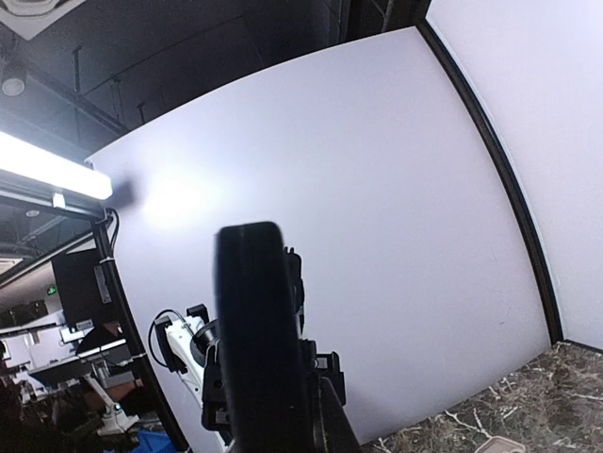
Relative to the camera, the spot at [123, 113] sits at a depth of 2816 mm.
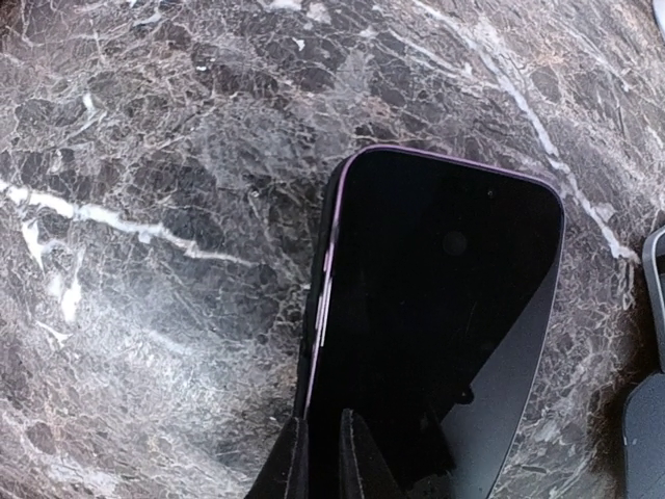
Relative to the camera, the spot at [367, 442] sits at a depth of 76 mm.
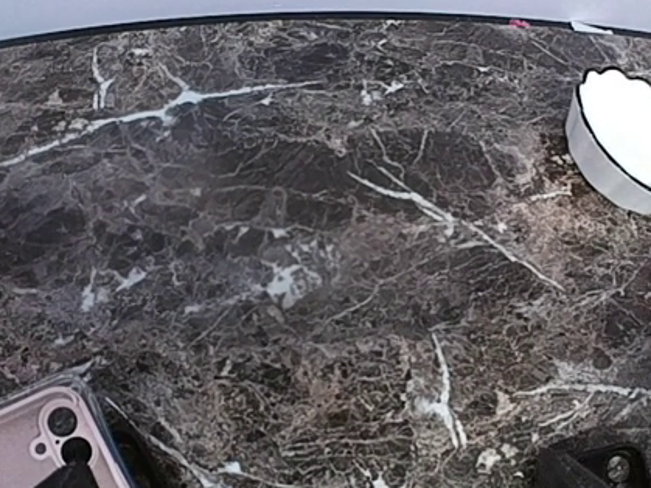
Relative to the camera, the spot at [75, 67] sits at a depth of 374 mm.
